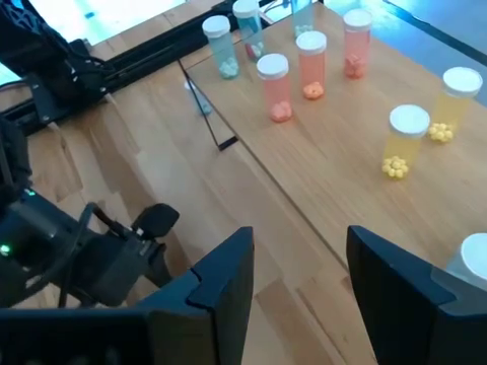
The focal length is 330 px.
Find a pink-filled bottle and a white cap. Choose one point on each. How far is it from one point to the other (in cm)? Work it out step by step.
Pink-filled bottle: at (273, 62), depth: about 27.6 cm
White cap: at (408, 116), depth: about 22.6 cm
Gap in the image plane: about 10.8 cm
Depth gap = 27.6 - 22.6 = 5.0 cm
Total distance = sqrt(gap in the image plane^2 + depth gap^2) = sqrt(10.8^2 + 5.0^2) = 11.9 cm
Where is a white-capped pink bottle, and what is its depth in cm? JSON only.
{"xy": [356, 18], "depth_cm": 29.2}
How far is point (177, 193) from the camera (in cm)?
47.4
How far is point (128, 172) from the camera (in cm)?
50.5
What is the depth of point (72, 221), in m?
0.246
